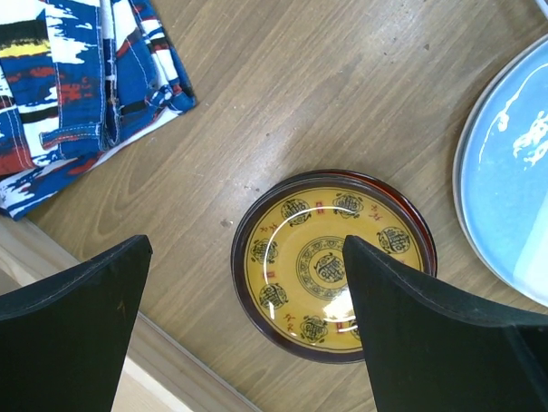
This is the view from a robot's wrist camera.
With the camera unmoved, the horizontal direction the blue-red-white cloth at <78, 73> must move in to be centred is right.
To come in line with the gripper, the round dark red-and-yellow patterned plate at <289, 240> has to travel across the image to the left.
